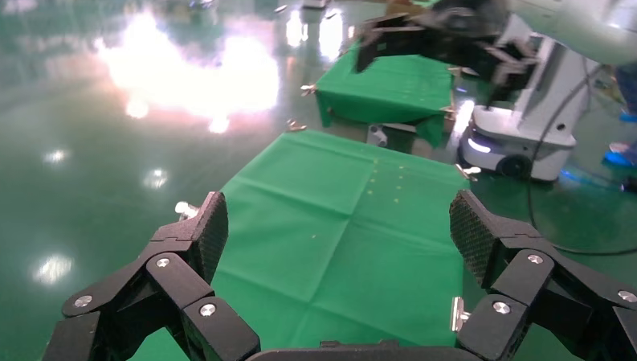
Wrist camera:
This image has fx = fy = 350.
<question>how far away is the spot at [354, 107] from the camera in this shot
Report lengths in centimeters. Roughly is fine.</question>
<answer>Its depth is about 162 cm.</answer>
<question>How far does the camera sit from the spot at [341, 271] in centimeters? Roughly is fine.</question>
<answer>Maybe 71 cm.</answer>
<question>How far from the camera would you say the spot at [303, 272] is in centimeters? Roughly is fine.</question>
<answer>I'd estimate 70 cm.</answer>
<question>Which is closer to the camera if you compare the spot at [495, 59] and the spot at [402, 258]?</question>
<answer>The spot at [495, 59] sits closer.</answer>
